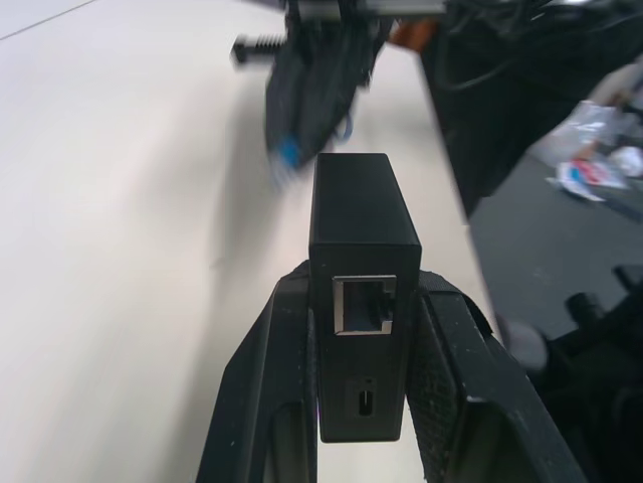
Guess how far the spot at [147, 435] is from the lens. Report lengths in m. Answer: The spot at [147, 435] sits about 0.145 metres away.
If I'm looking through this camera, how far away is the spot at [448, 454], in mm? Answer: It's 63 millimetres away.
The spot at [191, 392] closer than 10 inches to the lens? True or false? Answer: true
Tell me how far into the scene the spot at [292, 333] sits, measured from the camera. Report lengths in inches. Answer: Maybe 2.6 inches.
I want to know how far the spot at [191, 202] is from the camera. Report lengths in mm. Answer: Somewhere near 234 millimetres.
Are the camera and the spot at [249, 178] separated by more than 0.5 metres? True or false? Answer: false
